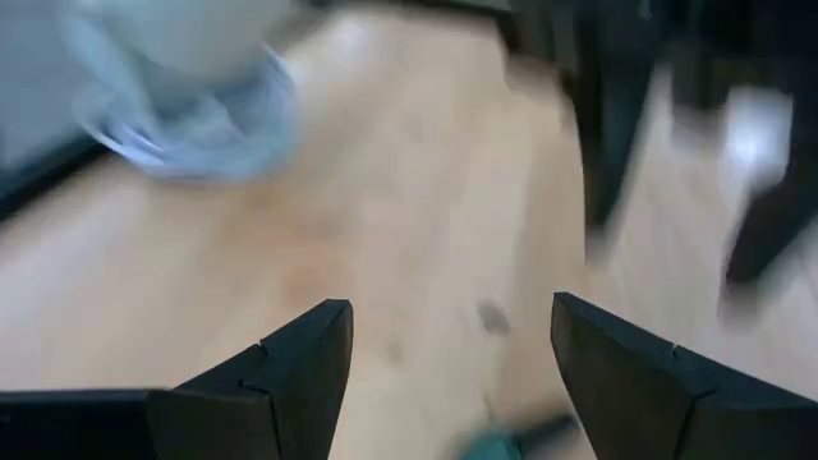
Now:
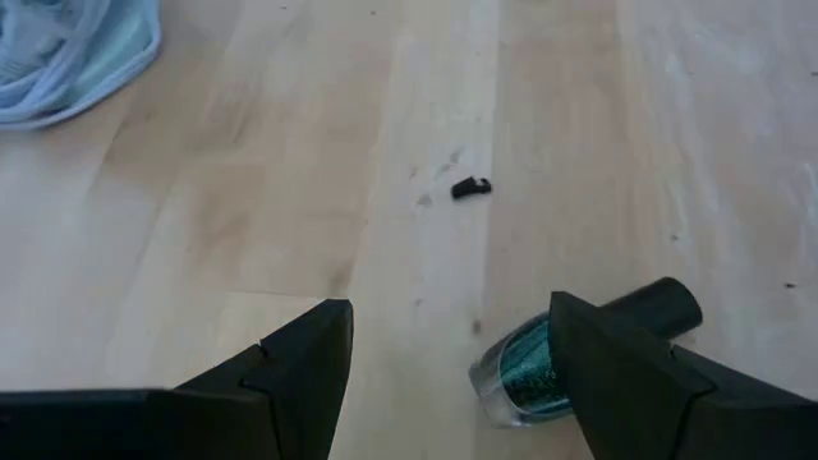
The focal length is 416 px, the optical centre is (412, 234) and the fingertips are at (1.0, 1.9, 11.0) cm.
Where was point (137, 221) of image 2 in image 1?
[241, 276]
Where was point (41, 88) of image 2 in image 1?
[190, 157]
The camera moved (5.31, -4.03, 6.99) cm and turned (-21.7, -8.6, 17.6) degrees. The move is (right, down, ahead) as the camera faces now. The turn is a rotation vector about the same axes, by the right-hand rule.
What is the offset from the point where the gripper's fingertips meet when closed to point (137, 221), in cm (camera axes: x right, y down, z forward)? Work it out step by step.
In image 1: (241, 276)
Lens distortion: small
Corrected for the turn = (241, 276) rotated by (21.7, 8.6, -17.6) degrees = (304, 159)
Disparity in x = 304 - 137 = 167 px
Pixels from centre = 304 - 412 = -108 px
Depth = (focal length * move right - pixels from centre * move ahead) / disparity = (416 * 5.31 - (-108) * 6.99) / 167 = (2208.96 - (-754.92)) / 167 = 2963.88 / 167 = 17.7 cm
Right of the camera ≈ -11.9 cm
Down from the camera ≈ -0.5 cm
From the fingertips = (right, down, depth) - fingertips = (-11.9, -0.5, 17.7) - (1.0, 1.9, 11.0) = (-12.9, -2.4, 6.7) cm
Would the fingertips close on that exact spot? no
